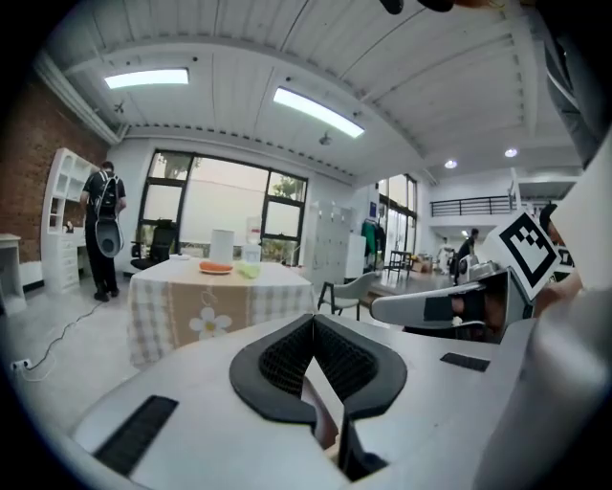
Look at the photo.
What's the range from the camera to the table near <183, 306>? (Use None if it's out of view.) 0.42 m
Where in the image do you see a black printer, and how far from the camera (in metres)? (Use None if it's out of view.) None
